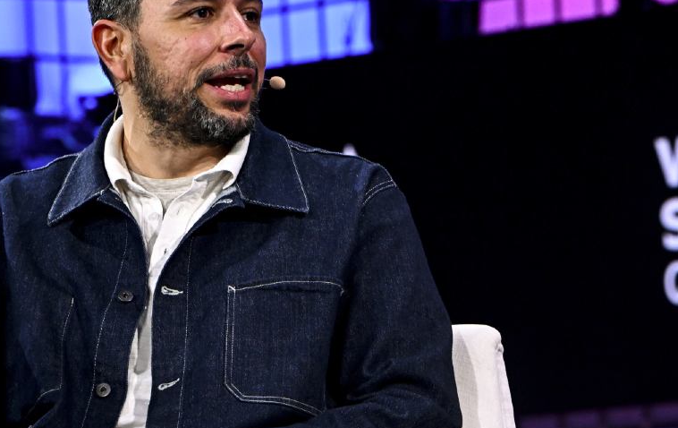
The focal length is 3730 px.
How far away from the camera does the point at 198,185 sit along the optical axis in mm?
5603

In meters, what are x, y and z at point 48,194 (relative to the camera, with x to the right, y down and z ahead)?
(-0.45, -0.03, 5.74)

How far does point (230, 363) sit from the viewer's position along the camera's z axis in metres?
5.19

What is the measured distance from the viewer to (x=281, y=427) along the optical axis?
502cm

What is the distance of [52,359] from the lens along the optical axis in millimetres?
5425

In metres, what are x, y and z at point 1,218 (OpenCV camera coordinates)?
(-0.52, 0.01, 5.70)

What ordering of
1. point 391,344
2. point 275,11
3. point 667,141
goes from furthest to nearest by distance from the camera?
point 275,11 > point 667,141 > point 391,344

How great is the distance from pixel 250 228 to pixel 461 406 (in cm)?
41

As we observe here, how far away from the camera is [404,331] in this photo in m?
5.11

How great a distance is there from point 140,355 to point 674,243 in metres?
5.55

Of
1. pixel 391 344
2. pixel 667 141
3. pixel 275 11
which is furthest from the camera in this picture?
pixel 275 11

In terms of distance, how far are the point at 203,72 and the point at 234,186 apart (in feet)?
0.84

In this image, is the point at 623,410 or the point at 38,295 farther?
the point at 623,410

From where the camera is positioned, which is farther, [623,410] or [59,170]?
[623,410]

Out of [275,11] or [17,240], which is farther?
[275,11]

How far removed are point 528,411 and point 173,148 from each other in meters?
5.47

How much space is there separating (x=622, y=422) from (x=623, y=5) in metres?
1.29

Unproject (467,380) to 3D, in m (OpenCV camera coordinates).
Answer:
(0.19, 0.24, 5.49)

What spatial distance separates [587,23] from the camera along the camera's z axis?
10944 mm

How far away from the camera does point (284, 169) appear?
217 inches

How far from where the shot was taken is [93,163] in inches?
223

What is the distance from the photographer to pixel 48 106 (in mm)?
13220

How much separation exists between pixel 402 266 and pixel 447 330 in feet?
0.37
